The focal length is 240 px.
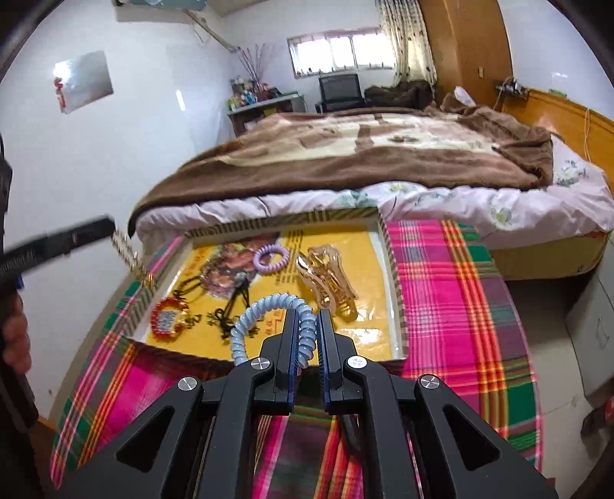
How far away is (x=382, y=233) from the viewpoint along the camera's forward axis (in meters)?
0.298

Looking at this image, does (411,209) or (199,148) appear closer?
(411,209)

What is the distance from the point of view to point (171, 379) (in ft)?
0.681

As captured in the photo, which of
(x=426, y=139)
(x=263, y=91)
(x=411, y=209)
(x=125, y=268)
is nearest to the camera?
(x=411, y=209)

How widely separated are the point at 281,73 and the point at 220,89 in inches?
28.09

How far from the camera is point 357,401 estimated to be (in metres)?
0.063

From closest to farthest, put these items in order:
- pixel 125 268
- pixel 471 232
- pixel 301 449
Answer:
pixel 301 449 → pixel 471 232 → pixel 125 268

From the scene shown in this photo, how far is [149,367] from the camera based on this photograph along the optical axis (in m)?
0.221

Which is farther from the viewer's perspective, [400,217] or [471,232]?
[400,217]

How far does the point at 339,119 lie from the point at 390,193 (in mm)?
1096

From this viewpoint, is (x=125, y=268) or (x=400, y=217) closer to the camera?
(x=400, y=217)

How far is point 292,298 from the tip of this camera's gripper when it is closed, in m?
0.017

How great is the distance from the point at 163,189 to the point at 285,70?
2299 millimetres

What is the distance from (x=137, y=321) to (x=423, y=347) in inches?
13.60

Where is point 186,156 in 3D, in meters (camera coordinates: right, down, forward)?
(-0.977, -0.838, 1.642)

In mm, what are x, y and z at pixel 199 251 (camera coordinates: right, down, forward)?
(-185, -10, 385)

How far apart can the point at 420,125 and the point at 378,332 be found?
50.70 inches

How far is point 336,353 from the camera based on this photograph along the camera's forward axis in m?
0.082

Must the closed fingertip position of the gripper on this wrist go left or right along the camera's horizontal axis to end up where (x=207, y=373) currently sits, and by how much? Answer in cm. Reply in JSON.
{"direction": "left", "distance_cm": 10.3}

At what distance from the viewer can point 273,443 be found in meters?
0.150

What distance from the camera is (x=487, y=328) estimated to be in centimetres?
18.1

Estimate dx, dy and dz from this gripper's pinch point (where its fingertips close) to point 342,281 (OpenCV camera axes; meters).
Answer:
(0.034, -0.013, 0.095)

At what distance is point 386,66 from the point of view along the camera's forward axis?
1808 millimetres

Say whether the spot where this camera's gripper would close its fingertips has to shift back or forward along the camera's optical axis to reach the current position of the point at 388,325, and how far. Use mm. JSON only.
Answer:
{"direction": "forward", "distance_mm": 87}

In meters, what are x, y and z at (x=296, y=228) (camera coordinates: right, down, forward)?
(-0.014, -0.044, 0.363)

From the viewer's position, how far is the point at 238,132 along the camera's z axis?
226.0cm

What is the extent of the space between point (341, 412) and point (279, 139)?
3.724 feet
